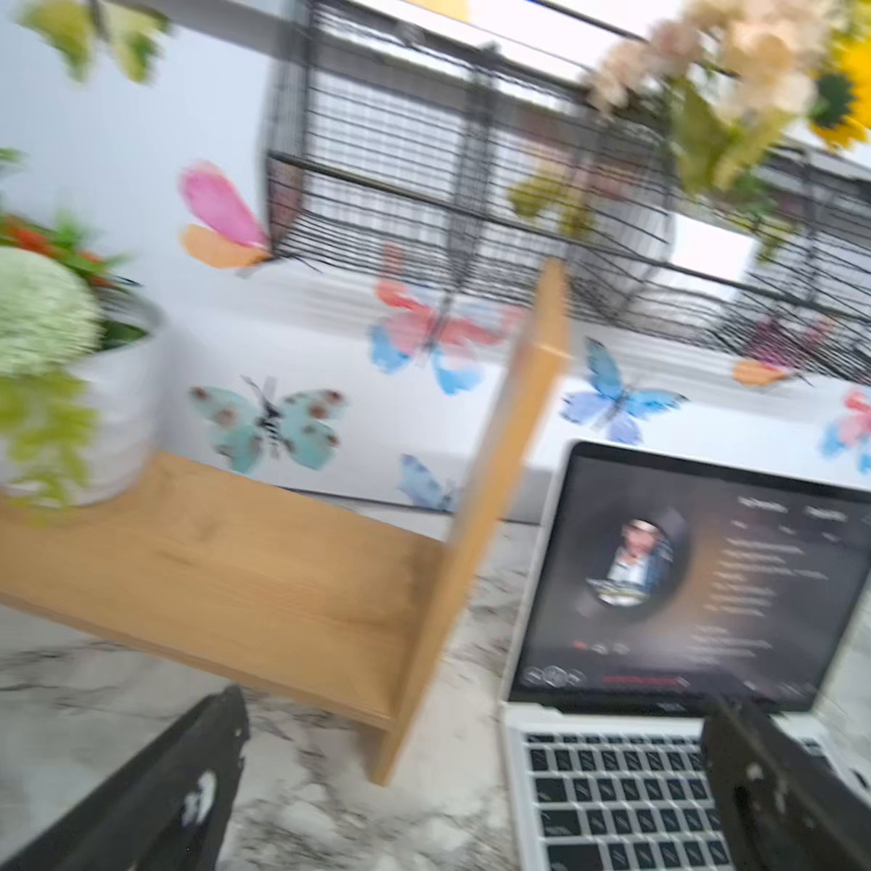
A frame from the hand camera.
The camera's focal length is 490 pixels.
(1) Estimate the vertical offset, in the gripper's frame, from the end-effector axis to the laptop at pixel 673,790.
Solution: 28.2 centimeters down.
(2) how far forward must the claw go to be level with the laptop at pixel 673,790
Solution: 14.7 centimeters.
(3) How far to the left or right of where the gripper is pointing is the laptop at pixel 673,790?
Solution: 14.7 centimeters right.
